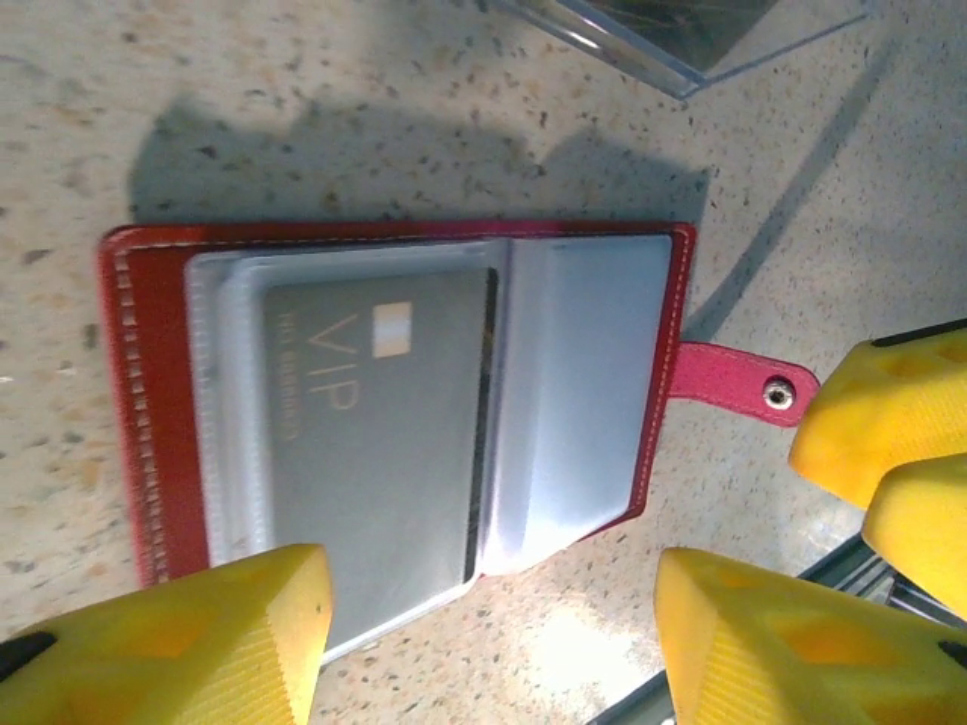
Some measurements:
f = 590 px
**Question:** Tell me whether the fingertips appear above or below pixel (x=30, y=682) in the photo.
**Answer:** above

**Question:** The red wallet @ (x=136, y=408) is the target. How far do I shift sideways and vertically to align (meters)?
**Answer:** 0.059 metres left; 0.022 metres up

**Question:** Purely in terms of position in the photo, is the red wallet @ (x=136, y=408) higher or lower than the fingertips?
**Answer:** higher

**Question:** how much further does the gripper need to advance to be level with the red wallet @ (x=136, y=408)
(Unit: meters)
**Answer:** about 0.014 metres

